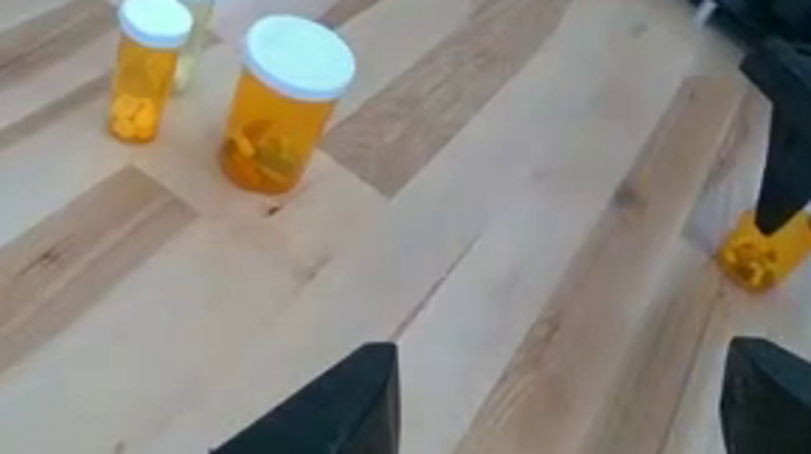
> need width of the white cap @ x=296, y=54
4.5 centimetres
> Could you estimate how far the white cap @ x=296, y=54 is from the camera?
36.3 centimetres
